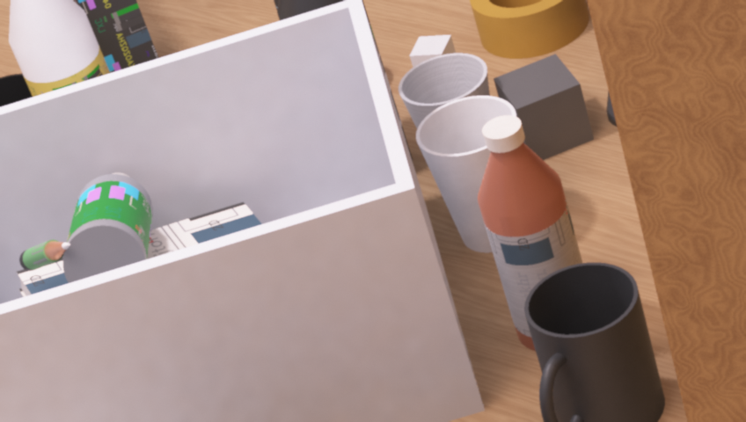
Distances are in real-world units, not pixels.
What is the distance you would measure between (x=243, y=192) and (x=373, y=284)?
0.314 meters

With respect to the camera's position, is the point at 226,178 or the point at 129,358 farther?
the point at 226,178

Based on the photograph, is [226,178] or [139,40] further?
[139,40]

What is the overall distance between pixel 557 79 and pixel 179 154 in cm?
34.6

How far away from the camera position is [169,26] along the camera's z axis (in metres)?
2.207

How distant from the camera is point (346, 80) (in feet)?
5.628

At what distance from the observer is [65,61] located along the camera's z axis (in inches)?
72.82

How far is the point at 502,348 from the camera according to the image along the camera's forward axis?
63.65 inches

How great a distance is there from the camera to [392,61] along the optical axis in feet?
6.633

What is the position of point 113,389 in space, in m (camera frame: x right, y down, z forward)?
(-0.194, 0.134, 1.502)

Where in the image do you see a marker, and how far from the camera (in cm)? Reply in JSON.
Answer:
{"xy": [42, 255], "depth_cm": 156.7}

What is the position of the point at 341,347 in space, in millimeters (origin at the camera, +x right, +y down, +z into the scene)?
(-24, 103, 1509)

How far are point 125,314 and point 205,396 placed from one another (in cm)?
9.9

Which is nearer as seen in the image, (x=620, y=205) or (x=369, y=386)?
(x=369, y=386)

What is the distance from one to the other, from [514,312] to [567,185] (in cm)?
21.6

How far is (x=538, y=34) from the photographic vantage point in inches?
76.44

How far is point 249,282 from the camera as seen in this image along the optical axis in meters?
1.465

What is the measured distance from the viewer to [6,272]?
177.6 centimetres
